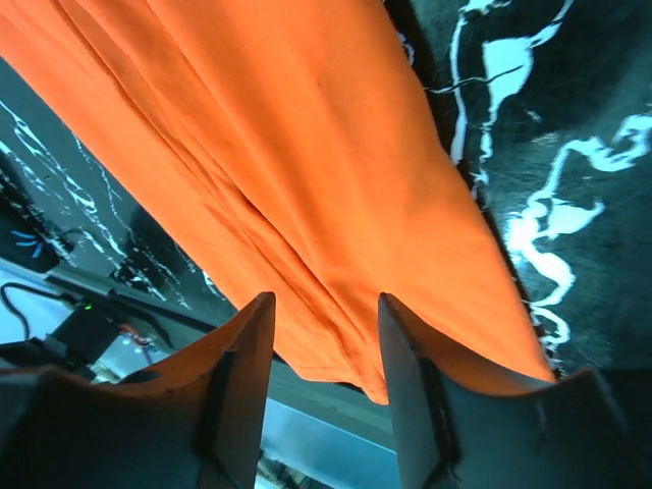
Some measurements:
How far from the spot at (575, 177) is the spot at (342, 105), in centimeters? 8.4cm
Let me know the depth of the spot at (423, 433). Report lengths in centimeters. 8.1cm
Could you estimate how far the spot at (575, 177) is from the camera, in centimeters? 13.4cm
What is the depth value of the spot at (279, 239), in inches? 8.7in
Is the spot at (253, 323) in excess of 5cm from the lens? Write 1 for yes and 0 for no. 1
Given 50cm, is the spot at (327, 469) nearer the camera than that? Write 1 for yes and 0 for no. 0
